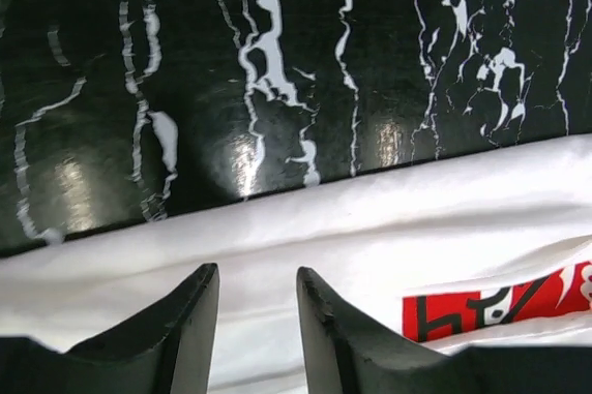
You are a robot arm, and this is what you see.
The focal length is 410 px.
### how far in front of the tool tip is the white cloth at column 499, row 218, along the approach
approx. 7 cm

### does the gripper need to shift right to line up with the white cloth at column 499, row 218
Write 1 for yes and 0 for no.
1

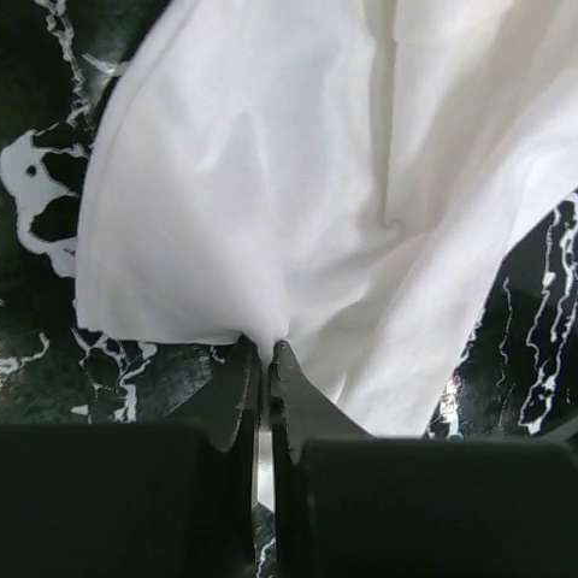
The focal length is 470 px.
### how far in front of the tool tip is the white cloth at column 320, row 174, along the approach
approx. 3 cm

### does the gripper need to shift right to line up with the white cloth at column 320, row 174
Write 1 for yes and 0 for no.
1

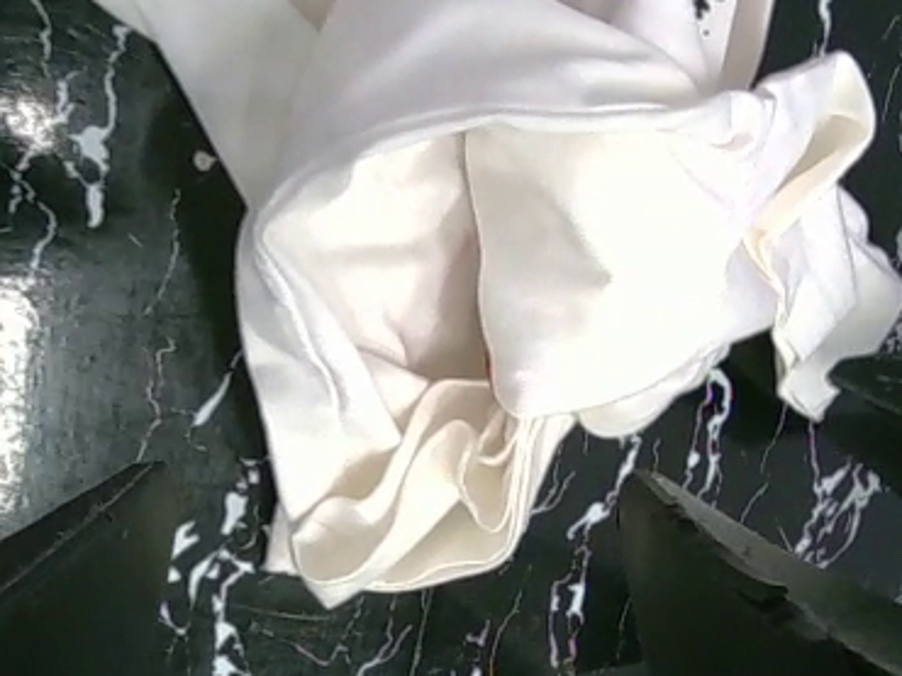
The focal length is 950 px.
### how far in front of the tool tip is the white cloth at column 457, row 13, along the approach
approx. 12 cm

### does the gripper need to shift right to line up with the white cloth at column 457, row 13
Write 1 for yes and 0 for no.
1

